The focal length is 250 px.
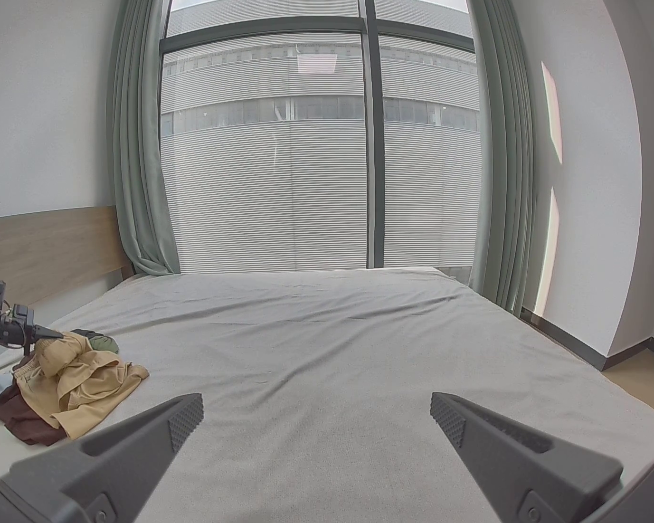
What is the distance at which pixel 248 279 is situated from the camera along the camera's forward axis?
4.356ft

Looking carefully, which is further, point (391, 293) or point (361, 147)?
point (361, 147)

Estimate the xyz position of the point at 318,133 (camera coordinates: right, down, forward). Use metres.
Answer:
(-0.049, -0.812, 1.463)

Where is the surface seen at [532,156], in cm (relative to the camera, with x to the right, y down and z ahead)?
(139.9, -72.1, 131.8)

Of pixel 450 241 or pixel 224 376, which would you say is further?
pixel 450 241

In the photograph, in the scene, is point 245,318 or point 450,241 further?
point 450,241

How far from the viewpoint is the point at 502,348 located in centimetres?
59.9

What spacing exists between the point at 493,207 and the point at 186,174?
6.565ft

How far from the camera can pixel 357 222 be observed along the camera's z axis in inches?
63.02

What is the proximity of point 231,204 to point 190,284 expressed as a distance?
57.9 cm

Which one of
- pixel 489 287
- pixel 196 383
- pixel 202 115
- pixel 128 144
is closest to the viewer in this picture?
pixel 196 383

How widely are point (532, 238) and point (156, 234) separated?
2495 millimetres

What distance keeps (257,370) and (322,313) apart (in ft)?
1.207

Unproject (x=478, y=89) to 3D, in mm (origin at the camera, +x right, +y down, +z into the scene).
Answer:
(1060, -1207, 1358)

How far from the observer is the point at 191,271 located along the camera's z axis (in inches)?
60.59

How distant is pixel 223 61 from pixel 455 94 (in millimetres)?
1549

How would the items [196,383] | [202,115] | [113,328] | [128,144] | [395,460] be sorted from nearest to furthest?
[395,460] < [196,383] < [113,328] < [128,144] < [202,115]

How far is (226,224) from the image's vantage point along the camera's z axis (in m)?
1.517

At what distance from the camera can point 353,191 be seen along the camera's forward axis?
155.7 cm

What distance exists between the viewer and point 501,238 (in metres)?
1.420

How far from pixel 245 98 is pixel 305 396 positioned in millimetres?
1676

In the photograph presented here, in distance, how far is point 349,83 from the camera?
4.621 feet

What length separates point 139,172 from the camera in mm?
1212
